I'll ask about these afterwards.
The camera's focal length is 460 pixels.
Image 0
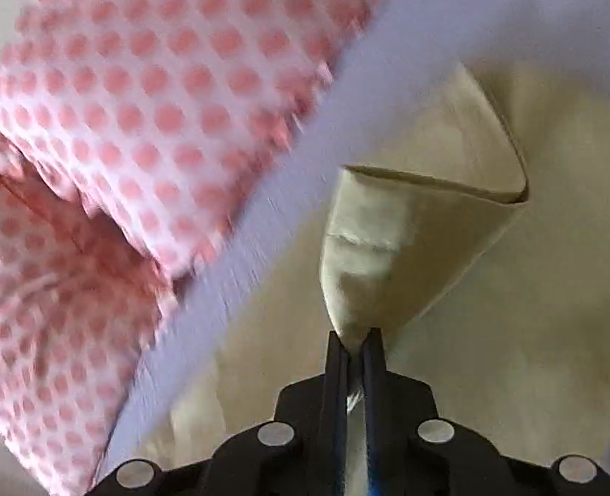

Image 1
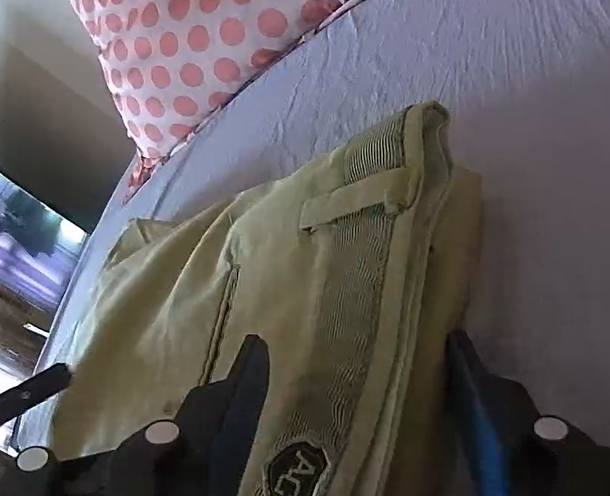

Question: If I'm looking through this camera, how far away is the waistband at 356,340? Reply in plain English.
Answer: The camera sees the waistband at 356,340 at a depth of 12.2cm.

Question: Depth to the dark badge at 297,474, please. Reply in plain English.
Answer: The range from the camera to the dark badge at 297,474 is 10.9cm.

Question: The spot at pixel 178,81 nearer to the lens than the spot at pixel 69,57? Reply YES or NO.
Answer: YES

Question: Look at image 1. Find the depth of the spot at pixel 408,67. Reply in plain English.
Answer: The camera sees the spot at pixel 408,67 at a depth of 22.5cm.

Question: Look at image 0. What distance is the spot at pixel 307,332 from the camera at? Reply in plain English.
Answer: Relative to the camera, the spot at pixel 307,332 sits at a depth of 23.0cm.

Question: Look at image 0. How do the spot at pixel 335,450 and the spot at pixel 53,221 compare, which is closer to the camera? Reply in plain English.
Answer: Looking at the spot at pixel 335,450 and the spot at pixel 53,221, what sits nearer the lens is the spot at pixel 335,450.

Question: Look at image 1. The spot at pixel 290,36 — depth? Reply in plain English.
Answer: The camera sees the spot at pixel 290,36 at a depth of 37.6cm.

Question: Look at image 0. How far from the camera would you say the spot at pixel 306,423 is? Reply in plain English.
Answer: From the look of it, the spot at pixel 306,423 is 8.8cm from the camera.

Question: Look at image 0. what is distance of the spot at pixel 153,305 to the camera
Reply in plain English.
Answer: From where the picture was taken, the spot at pixel 153,305 is about 51.4cm away.

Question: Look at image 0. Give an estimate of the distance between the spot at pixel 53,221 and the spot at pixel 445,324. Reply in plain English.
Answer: distance from the spot at pixel 53,221 to the spot at pixel 445,324 is roughly 56.6cm

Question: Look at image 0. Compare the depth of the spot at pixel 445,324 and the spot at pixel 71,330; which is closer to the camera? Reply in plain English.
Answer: Comparing the spot at pixel 445,324 and the spot at pixel 71,330, the smaller distance from the camera belongs to the spot at pixel 445,324.

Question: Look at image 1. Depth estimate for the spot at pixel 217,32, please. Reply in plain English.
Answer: The camera is separated from the spot at pixel 217,32 by 39.7cm.

